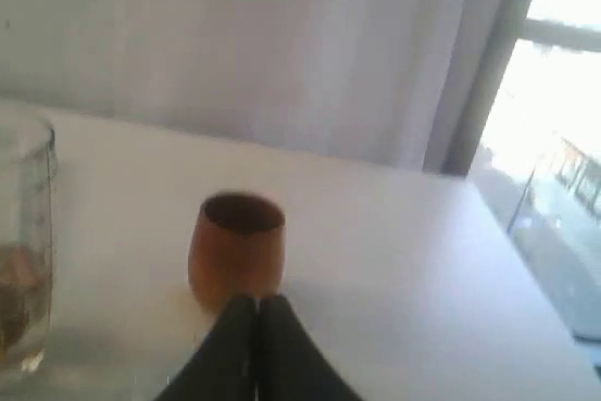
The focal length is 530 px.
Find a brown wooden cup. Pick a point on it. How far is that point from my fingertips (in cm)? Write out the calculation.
Where the fingertips would meet: at (259, 354), depth ≈ 12.0 cm
Brown wooden cup: at (237, 245), depth ≈ 39.6 cm
Ahead = object depth - fingertip depth = 39.6 - 12.0 = 27.6 cm
Right of the fingertips ≈ -1.2 cm
Down from the fingertips ≈ -0.3 cm
Distance = √(ahead² + right² + down²) = √(27.6² + (-1.2)² + (-0.3)²) = 27.6 cm
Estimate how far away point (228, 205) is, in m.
0.434
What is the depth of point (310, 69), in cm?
75.5
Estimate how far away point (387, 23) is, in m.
0.723
